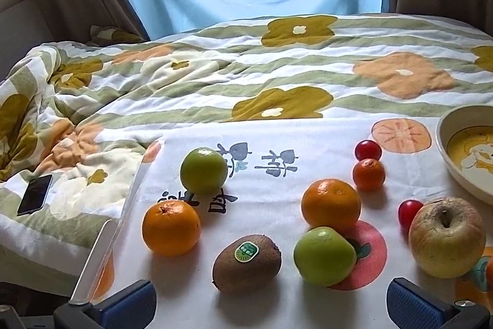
Left/right direction to push the green sticker to the larger orange at [329, 202]: right.
For the green sticker to get to the green apple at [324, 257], it must be dragged across the image to the right.
the on-screen vertical direction for getting the green apple to the larger orange at [329, 202] is up
In image terms, the vertical direction the larger orange at [329, 202] must move to reach the green sticker is down.
